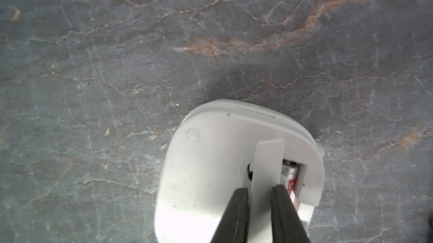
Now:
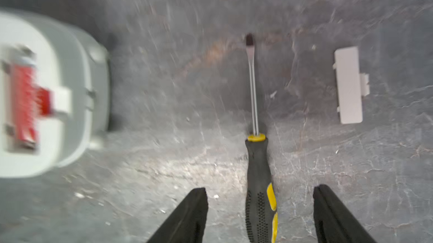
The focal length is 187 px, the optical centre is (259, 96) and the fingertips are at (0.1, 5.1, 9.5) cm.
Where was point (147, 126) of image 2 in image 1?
[330, 205]
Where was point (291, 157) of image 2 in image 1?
out of view
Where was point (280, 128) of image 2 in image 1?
out of view
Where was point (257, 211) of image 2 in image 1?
out of view
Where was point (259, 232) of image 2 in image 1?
out of view
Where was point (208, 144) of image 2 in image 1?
[386, 226]
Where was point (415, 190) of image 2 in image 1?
out of view
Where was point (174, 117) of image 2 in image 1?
[358, 198]
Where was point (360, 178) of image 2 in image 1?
out of view
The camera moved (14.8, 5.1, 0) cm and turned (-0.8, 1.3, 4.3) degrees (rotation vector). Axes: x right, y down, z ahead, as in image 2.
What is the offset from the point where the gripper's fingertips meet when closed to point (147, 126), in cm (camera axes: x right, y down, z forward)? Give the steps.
Match in image 1: (330, 205)
Lens distortion: small
Without the rotation = (330, 205) rotated by (0.8, -1.3, -4.3) degrees = (332, 195)
Disparity in x = 332 − 147 = 185 px
Pixels from centre = 332 − 259 = 73 px
Depth = (focal length × move right − pixels from centre × move ahead) ÷ disparity = (187 × 14.8 − 73 × 0) ÷ 185 = (2767.6 − 0) ÷ 185 = 2767.6 ÷ 185 = 15.0 cm
Right of the camera = (x − centre x) × depth ÷ focal length = (147 − 259) × 15.0 ÷ 187 = -9.0 cm
Down from the camera = (y − centre y) × depth ÷ focal length = (126 − 96) × 15.0 ÷ 187 = 2.4 cm
Offset = (right, down, depth) − fingertips = (-9.0, 2.4, 15.0) − (0.1, 5.1, 9.5) = (-9.1, -2.7, 5.5) cm
Would the fingertips close on that exact spot? no
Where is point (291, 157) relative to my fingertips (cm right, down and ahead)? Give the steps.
Match in image 1: out of view, so can't triangulate
Depth ≈ 16.0 cm
Right of the camera ≈ 2.7 cm
Down from the camera ≈ 4.9 cm
Offset = (right, down, depth) − fingertips = (2.7, 4.9, 16.0) − (0.1, 5.1, 9.5) = (2.6, -0.2, 6.5) cm
Would the fingertips close on that exact spot? no
